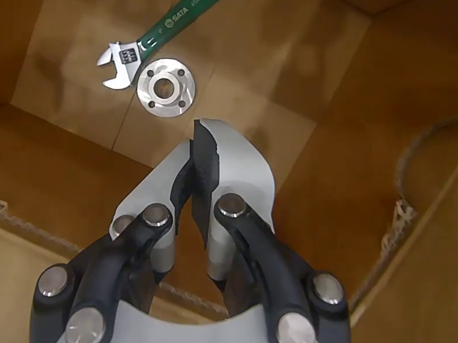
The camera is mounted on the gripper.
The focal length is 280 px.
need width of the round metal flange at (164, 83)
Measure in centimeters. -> ~6 cm.
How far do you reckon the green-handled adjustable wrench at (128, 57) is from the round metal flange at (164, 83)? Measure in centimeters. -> ~4 cm.
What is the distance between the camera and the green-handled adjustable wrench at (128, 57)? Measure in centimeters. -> ~26 cm.
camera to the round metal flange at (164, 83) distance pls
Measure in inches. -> ~11 in.
